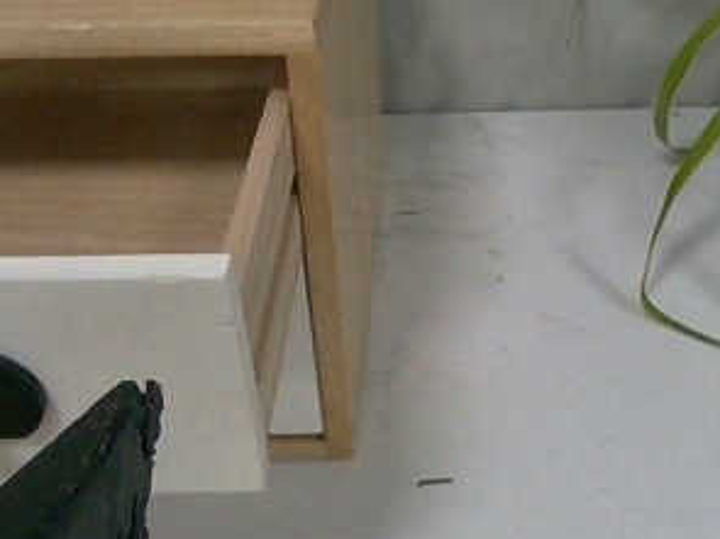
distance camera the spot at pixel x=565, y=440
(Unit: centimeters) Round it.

About 45 cm.

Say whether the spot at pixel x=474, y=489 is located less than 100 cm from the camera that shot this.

yes

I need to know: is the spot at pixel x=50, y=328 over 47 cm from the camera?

no

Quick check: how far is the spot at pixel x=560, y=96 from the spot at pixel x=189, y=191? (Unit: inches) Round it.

I'd say 15 in.

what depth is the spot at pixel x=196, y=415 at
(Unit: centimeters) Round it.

26 cm, roughly.

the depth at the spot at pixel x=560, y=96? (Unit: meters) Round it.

About 0.69 m.

